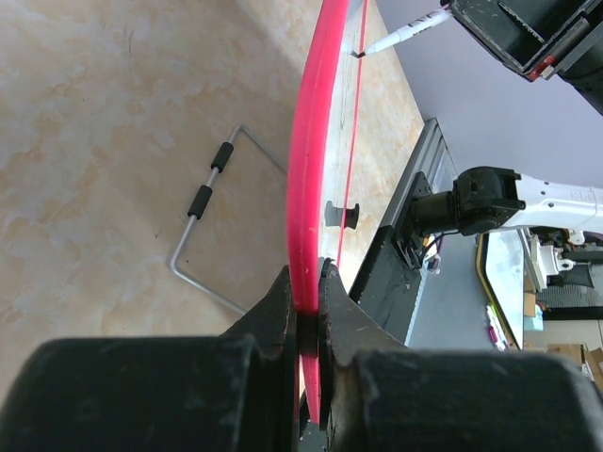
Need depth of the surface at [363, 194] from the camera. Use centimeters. 49.5
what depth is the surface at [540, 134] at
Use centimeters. 74.5
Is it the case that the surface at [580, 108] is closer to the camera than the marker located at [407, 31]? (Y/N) N.
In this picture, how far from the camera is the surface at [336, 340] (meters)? 0.074
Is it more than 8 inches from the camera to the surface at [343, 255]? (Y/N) Y.
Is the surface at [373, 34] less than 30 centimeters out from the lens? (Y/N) N.
